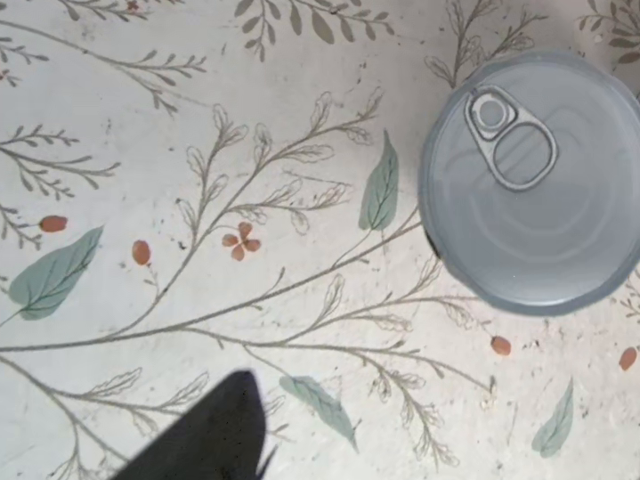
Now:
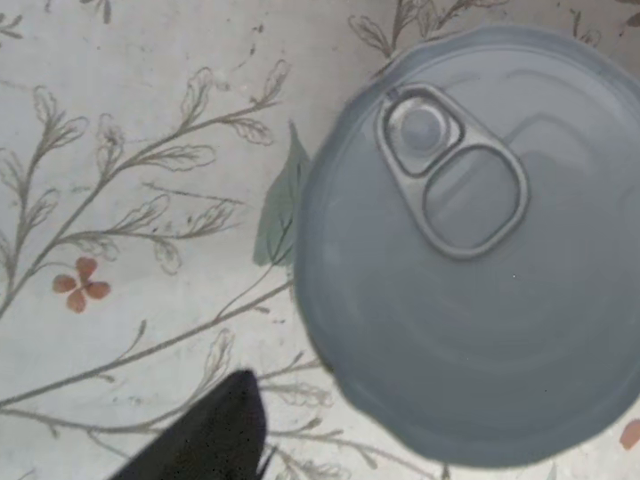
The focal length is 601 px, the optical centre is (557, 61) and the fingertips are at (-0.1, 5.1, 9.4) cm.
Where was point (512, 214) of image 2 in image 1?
[547, 164]
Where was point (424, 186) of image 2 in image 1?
[494, 146]
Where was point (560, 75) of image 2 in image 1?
[575, 81]
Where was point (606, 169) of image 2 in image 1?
[605, 139]
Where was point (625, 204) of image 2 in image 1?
[617, 159]
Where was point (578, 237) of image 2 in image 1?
[588, 180]
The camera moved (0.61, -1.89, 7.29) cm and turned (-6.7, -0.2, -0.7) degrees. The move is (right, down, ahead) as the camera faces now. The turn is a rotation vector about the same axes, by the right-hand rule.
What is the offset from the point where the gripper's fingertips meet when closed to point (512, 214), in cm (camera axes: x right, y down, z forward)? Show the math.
In image 1: (547, 164)
Lens distortion: small
Without the rotation = (547, 164) rotated by (6.7, 0.2, 0.7) degrees = (548, 93)
Parallax in y = 93 - 214 = -121 px
Pixels from centre = 93 - 61 = 32 px
Depth = (focal length × move down - pixels from centre × move ahead) / parallax = (601 × (-1.89) - 32 × 7.29) / (-121) = (-1135.89 - 233.28) / (-121) = -1369.17 / (-121) = 11.3 cm
Right of the camera ≈ -0.9 cm
Down from the camera ≈ 2.7 cm
From the fingertips = (right, down, depth) - fingertips = (-0.9, 2.7, 11.3) - (-0.1, 5.1, 9.4) = (-0.8, -2.4, 1.9) cm
Between the fingers? no
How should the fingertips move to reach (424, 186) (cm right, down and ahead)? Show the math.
In image 1: (494, 146)
Lens distortion: small
Without the rotation = (494, 146) rotated by (6.7, 0.2, 0.7) degrees = (496, 74)
Parallax in y = 74 - 186 = -112 px
Pixels from centre = 74 - 61 = 13 px
Depth = (focal length × move down - pixels from centre × move ahead) / parallax = (601 × (-1.89) - 13 × 7.29) / (-112) = (-1135.89 - 94.77) / (-112) = -1230.66 / (-112) = 11.0 cm
Right of the camera ≈ -2.4 cm
Down from the camera ≈ 2.1 cm
From the fingertips = (right, down, depth) - fingertips = (-2.4, 2.1, 11.0) - (-0.1, 5.1, 9.4) = (-2.3, -3.0, 1.6) cm
Between the fingers? no
